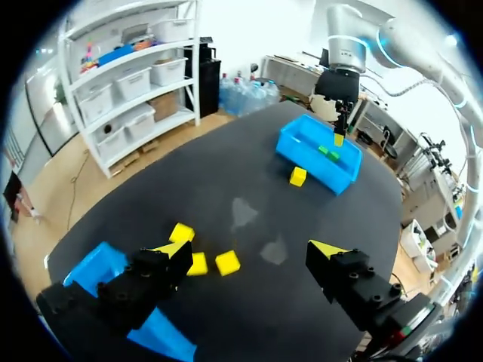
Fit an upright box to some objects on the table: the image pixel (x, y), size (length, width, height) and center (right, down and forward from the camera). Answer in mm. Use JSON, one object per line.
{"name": "yellow cube", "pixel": [298, 175], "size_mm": [35, 30, 31], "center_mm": [133, -9, 367]}

